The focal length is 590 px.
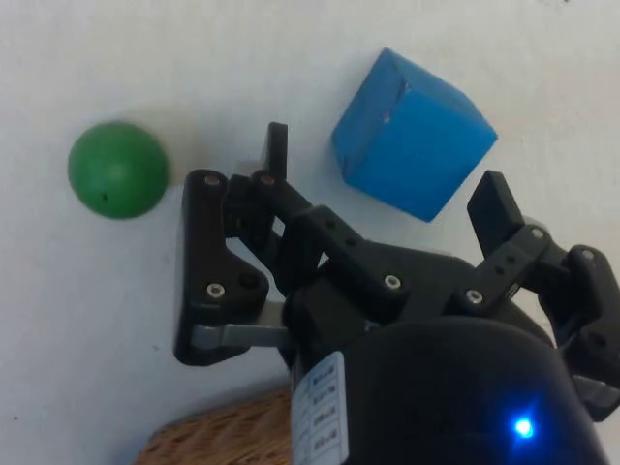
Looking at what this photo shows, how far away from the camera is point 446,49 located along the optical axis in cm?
27.7

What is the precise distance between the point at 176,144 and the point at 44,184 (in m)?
0.07

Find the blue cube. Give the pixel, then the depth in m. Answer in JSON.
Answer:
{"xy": [414, 145], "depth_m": 0.240}

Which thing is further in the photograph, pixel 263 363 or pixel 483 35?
pixel 263 363

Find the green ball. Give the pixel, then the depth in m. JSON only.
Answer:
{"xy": [119, 170], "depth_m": 0.252}

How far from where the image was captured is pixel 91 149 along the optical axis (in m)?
0.25

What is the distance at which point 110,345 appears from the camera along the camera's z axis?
0.36 meters

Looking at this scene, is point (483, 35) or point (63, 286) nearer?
point (483, 35)

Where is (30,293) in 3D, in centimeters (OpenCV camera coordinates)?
(-15.8, 2.8, 33.4)

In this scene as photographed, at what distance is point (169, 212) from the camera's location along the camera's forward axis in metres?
0.31

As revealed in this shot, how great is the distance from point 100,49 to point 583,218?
274 millimetres

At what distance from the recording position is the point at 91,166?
0.25 metres

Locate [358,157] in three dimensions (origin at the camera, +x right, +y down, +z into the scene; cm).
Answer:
(2.0, -3.6, 24.6)

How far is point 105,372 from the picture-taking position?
377mm

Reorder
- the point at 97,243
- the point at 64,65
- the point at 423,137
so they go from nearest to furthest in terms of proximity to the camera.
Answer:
the point at 423,137, the point at 64,65, the point at 97,243

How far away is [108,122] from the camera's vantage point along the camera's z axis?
280mm

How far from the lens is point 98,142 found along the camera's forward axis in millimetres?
253

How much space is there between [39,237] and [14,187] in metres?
0.03

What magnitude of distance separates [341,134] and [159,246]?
12.0 cm
